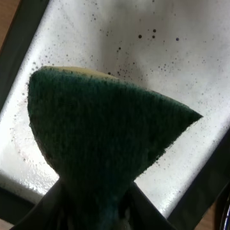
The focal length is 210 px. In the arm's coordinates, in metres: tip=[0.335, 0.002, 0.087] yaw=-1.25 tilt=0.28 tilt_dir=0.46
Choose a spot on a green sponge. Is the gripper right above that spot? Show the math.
Green sponge: at (100, 140)
Spot straight below the gripper: (94, 188)
Gap right in the image: about 0.003 m
Gap up in the image: about 0.029 m
Image right, in the arm's axes = (cos(yaw), sin(yaw)) = (cos(-1.25), sin(-1.25)) = (0.315, -0.949)
Image up, in the arm's axes = (-sin(yaw), cos(yaw)) = (0.949, 0.315)
Move = gap right * image right + gap up * image up = 0.003 * (0.315, -0.949) + 0.029 * (0.949, 0.315) = (0.028, 0.006) m
Goal = tip + move = (0.335, 0.002) + (0.028, 0.006) = (0.363, 0.008) m
Distance to move = sqrt(0.028^2 + 0.006^2) = 0.029 m
Lined up (within 0.02 m)? 0.029 >= 0.02, so no
